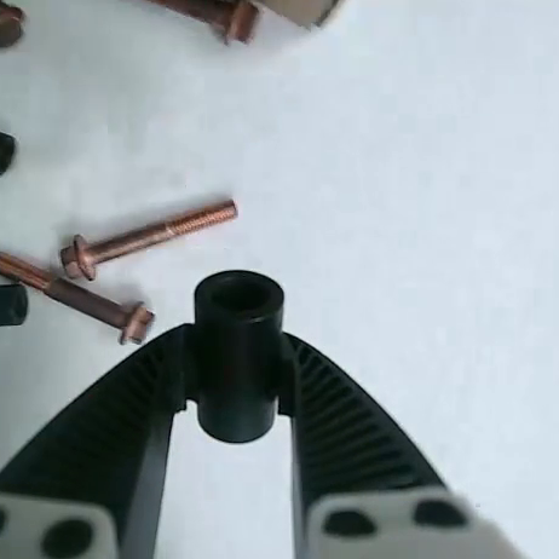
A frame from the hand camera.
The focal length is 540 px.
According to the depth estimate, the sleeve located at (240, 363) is 12 cm from the camera.
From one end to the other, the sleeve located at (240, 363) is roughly 4 cm.
